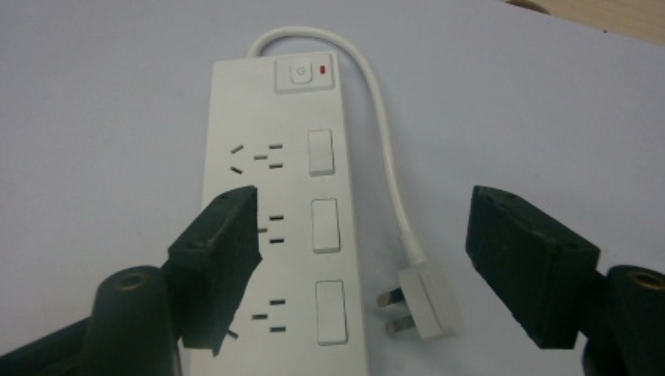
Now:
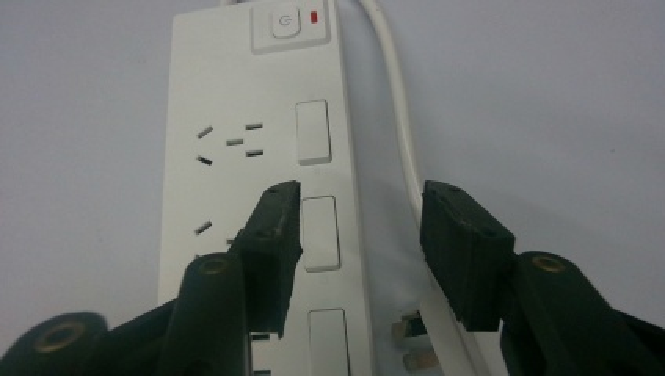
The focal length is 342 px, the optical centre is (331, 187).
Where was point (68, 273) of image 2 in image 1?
[108, 260]
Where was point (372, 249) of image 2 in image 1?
[362, 244]
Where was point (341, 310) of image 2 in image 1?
[340, 282]
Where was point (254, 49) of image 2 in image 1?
[277, 90]
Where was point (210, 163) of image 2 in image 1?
[241, 172]
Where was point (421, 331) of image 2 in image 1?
[398, 299]
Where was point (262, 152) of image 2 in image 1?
[282, 166]
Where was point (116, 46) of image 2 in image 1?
[158, 81]
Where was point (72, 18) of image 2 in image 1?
[122, 57]
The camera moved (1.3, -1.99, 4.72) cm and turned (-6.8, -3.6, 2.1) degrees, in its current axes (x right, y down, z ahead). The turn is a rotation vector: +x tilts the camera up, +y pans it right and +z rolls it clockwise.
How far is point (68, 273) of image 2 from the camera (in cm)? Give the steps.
Match in image 1: (108, 260)
Lens distortion: small
With the camera's turn undone = (108, 260) rotated by (6.8, 3.6, -2.1) degrees = (143, 224)
Parallax in x = 143 - 68 = 75 px
Pixels from centre = 143 - 331 = -188 px
Depth = (focal length * move right - pixels from centre * move ahead) / parallax = (342 * 1.3 - (-188) * 4.72) / 75 = (444.6 - (-887.36)) / 75 = 1331.96 / 75 = 17.8 cm
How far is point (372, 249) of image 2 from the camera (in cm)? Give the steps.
Match in image 1: (362, 244)
Lens distortion: small
With the camera's turn undone = (362, 244) rotated by (6.8, 3.6, -2.1) degrees = (385, 202)
Parallax in y = 202 - 249 = -47 px
Pixels from centre = 202 - 187 = 15 px
Depth = (focal length * move down - pixels from centre * move ahead) / parallax = (342 * (-1.99) - 15 * 4.72) / (-47) = (-680.58 - 70.8) / (-47) = -751.38 / (-47) = 16.0 cm
